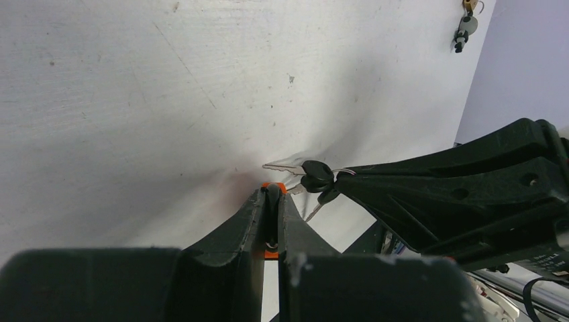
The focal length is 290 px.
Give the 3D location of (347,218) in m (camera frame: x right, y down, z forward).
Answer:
(0.074, 0.062, 0.336)

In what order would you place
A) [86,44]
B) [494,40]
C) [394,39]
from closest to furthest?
[86,44], [394,39], [494,40]

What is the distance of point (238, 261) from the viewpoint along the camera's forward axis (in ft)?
0.21

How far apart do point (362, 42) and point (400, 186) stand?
0.414ft

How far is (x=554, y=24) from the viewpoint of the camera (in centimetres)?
52.9

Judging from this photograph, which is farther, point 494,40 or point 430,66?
point 494,40

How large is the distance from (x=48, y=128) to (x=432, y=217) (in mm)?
213

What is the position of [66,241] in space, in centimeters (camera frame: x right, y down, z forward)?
(-9.1, 3.2, 12.0)

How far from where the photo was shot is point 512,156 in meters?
0.17

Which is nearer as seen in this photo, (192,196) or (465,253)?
(192,196)

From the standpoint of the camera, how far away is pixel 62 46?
100 mm

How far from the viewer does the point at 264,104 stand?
179 millimetres

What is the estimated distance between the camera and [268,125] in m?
0.19

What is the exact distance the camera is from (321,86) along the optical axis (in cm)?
21.7

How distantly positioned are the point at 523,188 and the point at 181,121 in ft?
0.58

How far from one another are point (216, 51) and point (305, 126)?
9.4 cm

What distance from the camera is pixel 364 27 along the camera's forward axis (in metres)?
0.23

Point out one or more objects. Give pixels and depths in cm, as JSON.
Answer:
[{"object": "key", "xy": [290, 169], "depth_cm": 21.3}, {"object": "orange lock", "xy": [272, 188], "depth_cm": 14.8}]
